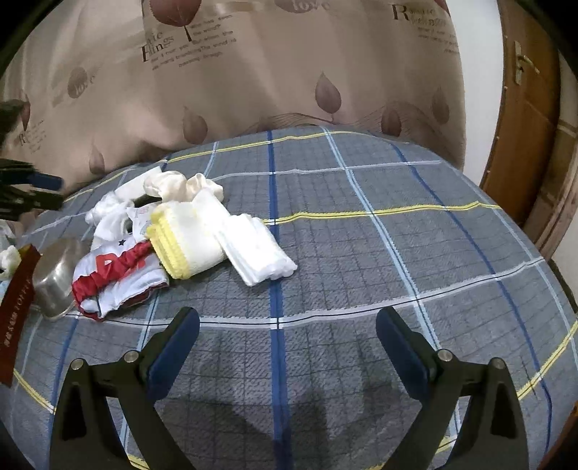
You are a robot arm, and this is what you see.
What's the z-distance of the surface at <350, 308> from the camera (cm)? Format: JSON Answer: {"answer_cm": 14.6}
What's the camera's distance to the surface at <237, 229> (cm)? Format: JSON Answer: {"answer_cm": 16.9}
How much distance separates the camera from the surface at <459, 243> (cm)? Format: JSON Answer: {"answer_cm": 17.9}
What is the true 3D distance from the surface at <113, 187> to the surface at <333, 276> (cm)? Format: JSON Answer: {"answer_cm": 44.8}
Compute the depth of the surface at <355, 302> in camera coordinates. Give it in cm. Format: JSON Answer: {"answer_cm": 14.9}
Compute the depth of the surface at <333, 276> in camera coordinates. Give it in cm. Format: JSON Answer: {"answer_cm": 16.8}
